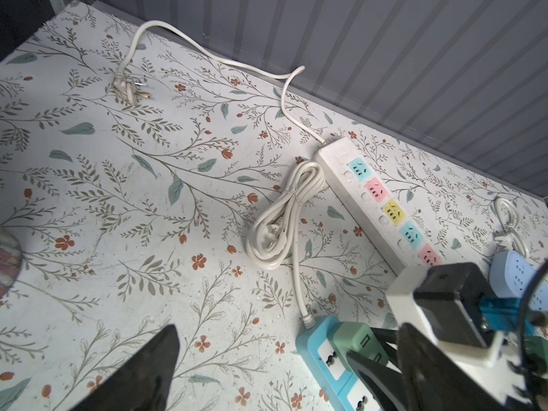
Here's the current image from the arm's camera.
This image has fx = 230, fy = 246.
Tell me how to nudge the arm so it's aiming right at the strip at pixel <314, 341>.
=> Right: 3.0 cm / down: 14.3 cm.
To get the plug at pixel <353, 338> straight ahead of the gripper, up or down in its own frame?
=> Down.
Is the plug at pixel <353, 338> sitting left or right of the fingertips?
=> Right.
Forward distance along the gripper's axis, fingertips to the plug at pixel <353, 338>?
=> 7.9 cm.
